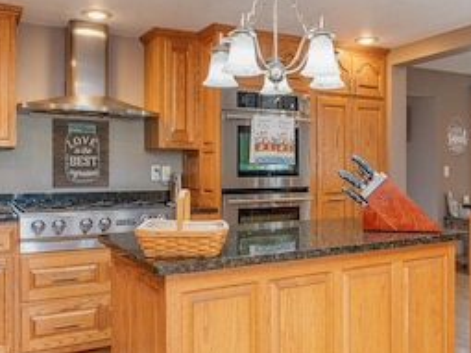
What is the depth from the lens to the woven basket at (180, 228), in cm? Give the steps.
Edge pixels: (134, 228), (229, 228)
Physical size across the line of sight ≈ 27.6 cm
Size in the image = 229 - 134 = 95 px
Focal length ≈ 500 px
Distance from the camera = focal length · physical size / size in the image = 500 · 27.6 / 95 = 145.3 cm
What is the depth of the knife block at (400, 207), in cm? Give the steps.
Edge pixels: (362, 227), (439, 227)
Physical size across the line of sight ≈ 31.2 cm
Size in the image = 439 - 362 = 77 px
Distance from the camera = focal length · physical size / size in the image = 500 · 31.2 / 77 = 202.6 cm
